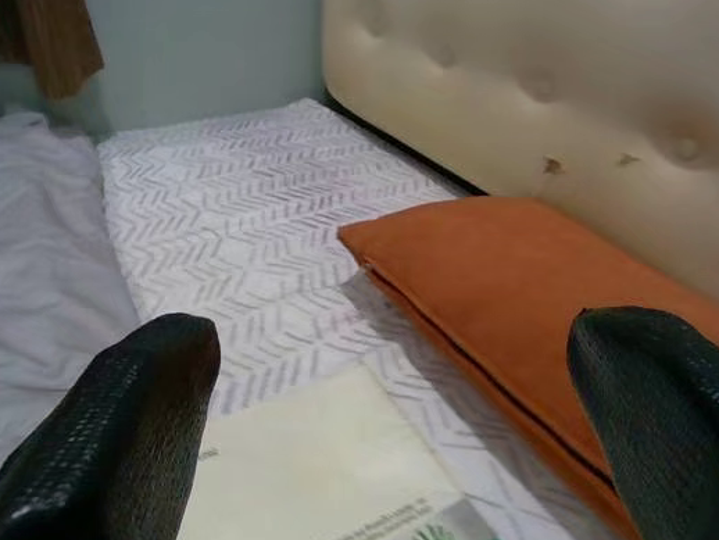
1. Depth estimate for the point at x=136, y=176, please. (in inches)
30.2 in
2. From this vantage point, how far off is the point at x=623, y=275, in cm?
46.4 cm
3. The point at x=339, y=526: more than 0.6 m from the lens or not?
no
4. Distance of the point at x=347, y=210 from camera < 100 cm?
yes
